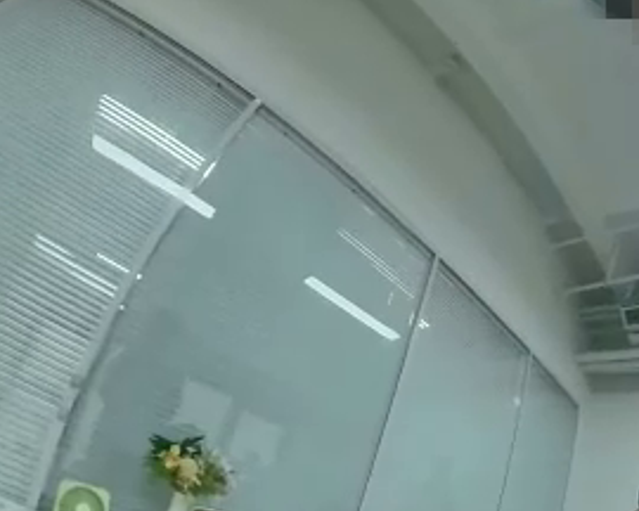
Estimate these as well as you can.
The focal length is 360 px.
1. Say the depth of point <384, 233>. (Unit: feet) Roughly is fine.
5
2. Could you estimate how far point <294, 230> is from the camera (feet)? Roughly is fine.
4
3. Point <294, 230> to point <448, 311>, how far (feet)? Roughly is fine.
3
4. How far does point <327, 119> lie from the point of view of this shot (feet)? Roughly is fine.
5
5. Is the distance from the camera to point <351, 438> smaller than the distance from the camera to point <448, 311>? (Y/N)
Y
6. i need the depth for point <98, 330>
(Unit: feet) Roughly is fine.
3
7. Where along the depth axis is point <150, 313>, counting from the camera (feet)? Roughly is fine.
3
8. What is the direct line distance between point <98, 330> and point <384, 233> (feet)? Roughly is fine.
4
